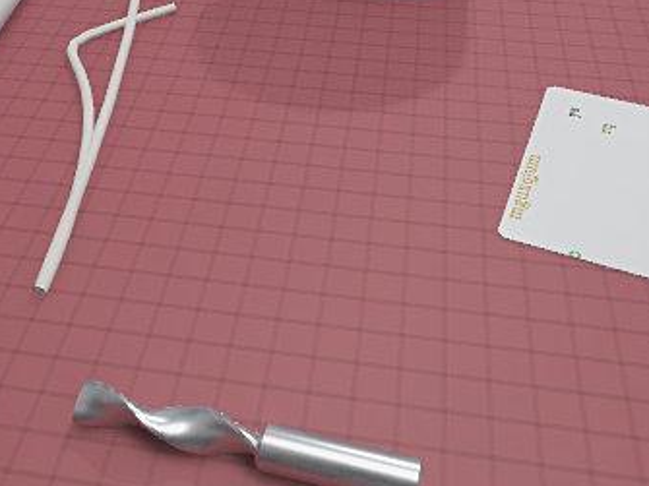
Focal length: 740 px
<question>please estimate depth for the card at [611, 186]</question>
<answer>Roughly 24.9 centimeters.</answer>
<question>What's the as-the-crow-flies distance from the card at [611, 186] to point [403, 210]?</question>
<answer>Roughly 6.7 centimeters.</answer>
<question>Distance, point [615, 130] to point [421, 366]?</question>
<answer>Roughly 12.7 centimeters.</answer>
